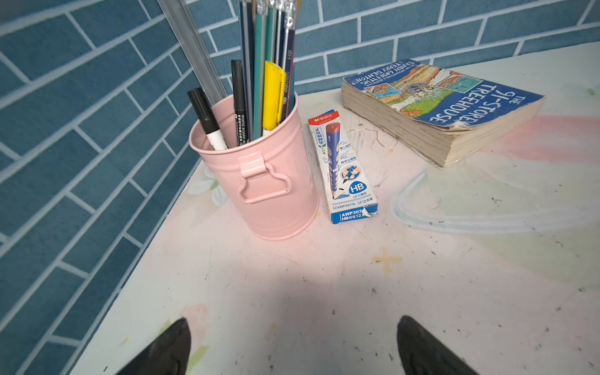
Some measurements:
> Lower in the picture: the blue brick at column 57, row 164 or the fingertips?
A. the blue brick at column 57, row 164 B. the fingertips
B.
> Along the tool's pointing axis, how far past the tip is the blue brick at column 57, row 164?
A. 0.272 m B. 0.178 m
B.
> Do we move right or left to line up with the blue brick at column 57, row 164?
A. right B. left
B.
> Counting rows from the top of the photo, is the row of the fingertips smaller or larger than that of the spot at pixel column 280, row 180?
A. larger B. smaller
A.
